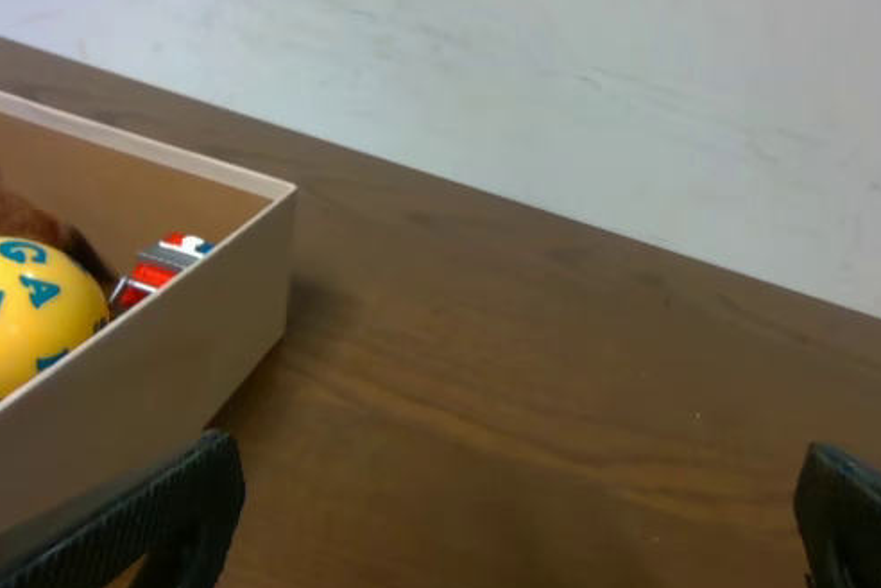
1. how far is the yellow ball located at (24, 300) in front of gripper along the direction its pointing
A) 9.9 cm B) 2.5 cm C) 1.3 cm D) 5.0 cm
A) 9.9 cm
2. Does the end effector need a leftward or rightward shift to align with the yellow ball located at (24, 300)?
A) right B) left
B) left
